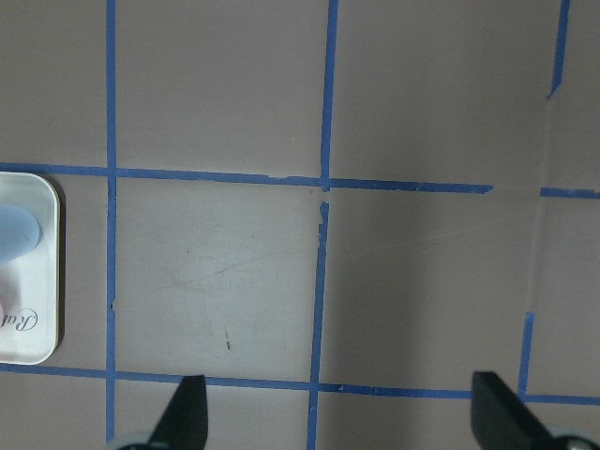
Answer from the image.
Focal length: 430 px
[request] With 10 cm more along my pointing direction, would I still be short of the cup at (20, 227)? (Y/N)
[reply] Y
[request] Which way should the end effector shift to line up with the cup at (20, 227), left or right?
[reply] left
